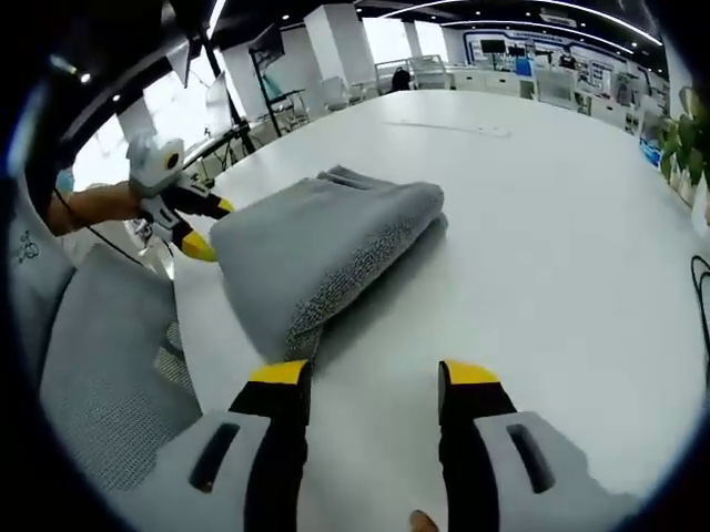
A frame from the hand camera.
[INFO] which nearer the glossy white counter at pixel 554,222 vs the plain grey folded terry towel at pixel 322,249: The plain grey folded terry towel.
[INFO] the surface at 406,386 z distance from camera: 12.5 cm.
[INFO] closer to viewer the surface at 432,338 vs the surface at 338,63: The surface at 432,338.
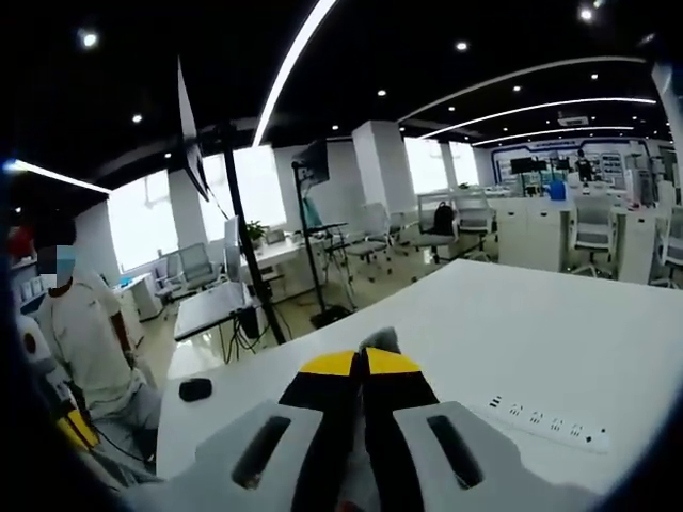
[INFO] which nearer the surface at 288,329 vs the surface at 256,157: The surface at 288,329.
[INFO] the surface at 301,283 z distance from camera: 301.0 cm.
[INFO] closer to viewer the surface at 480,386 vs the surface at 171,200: The surface at 480,386.
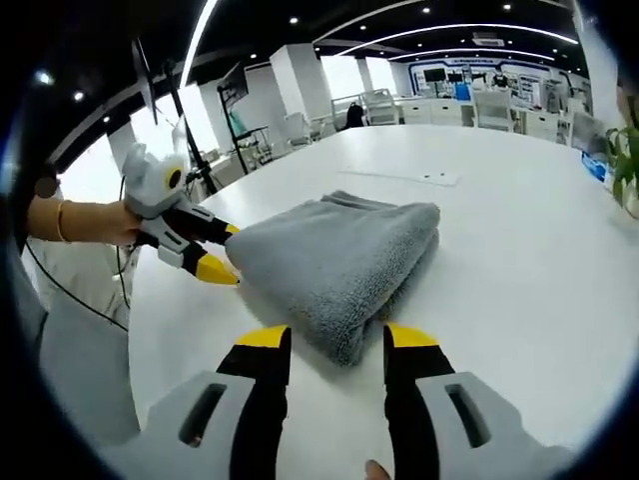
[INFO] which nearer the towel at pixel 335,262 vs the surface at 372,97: The towel at pixel 335,262.
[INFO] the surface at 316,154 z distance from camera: 73.7 cm.
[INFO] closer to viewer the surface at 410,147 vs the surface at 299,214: The surface at 299,214.
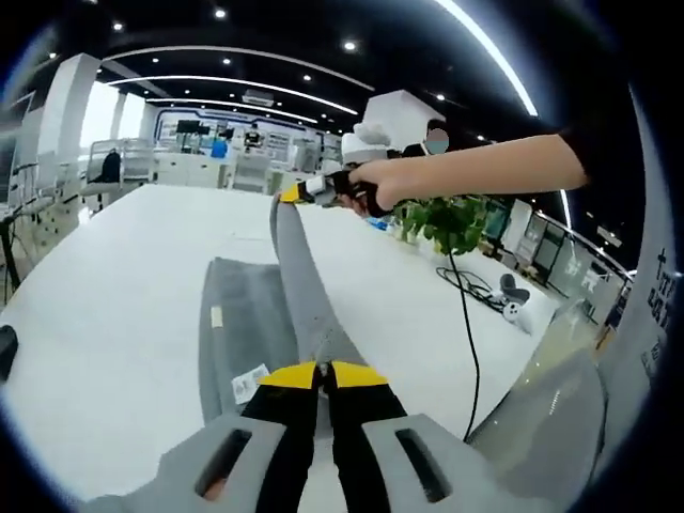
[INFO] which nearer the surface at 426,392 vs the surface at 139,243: The surface at 426,392.
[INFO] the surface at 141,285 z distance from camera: 26.7 cm.
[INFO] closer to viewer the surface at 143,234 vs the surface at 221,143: The surface at 143,234.
